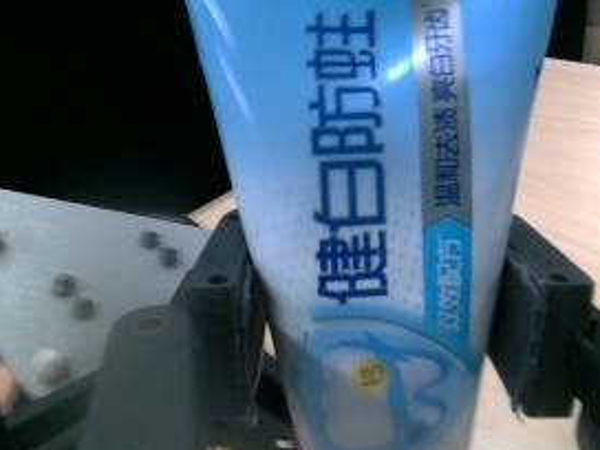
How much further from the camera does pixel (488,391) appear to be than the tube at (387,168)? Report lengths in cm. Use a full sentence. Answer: Pixel (488,391) is more remote from the camera than the tube at (387,168) by 18.8cm.
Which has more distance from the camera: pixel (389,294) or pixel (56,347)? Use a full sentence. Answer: Checking pixel (56,347) against pixel (389,294), the farther from the camera turns out to be pixel (56,347).
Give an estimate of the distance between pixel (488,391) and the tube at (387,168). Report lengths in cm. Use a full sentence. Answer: The direct distance between pixel (488,391) and the tube at (387,168) works out to 23.0cm.
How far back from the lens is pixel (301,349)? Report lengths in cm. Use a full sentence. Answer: Relative to the camera, pixel (301,349) sits at a depth of 7.8cm.
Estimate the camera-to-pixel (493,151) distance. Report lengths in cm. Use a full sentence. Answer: The camera is separated from pixel (493,151) by 6.7cm.
